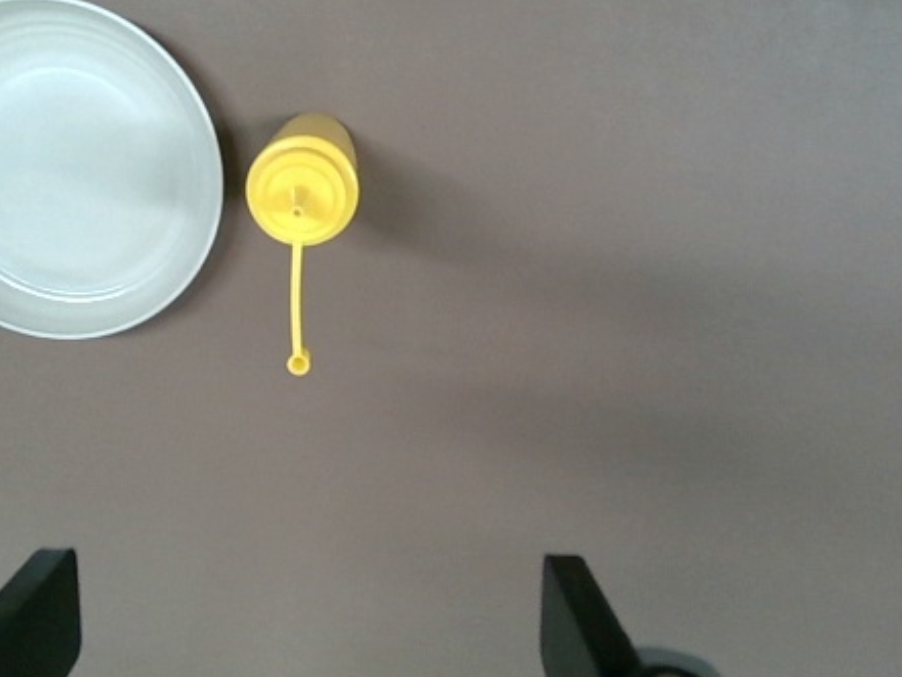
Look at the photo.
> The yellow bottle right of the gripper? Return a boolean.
false
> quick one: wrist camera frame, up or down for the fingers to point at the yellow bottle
up
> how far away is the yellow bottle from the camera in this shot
0.324 m
